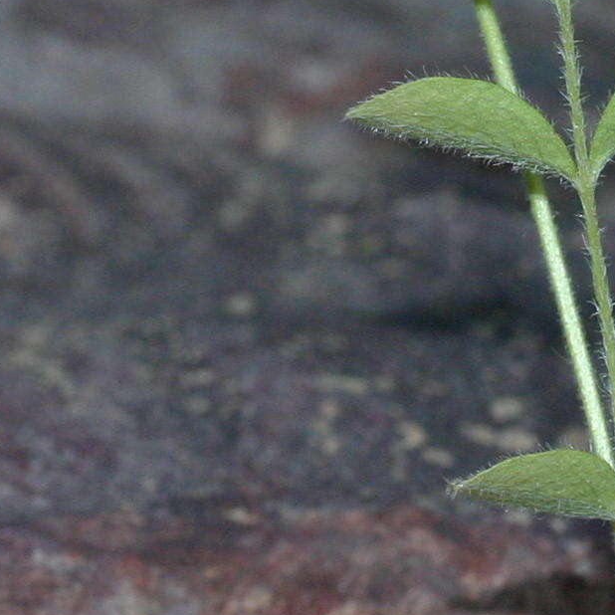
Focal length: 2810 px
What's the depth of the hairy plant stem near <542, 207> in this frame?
18 cm
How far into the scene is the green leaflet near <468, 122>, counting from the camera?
17 cm
